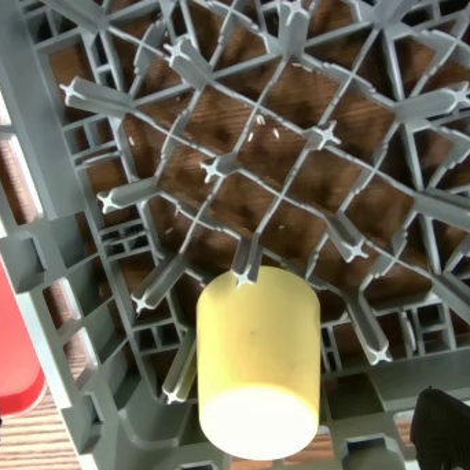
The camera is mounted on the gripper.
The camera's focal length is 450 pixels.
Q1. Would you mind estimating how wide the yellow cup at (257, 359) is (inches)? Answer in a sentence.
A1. To fit around the yellow cup at (257, 359), the fingers should spread 2.4 inches.

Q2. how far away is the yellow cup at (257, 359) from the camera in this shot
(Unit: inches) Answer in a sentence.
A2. Seen from the camera, the yellow cup at (257, 359) lies at a depth of 8.2 inches.

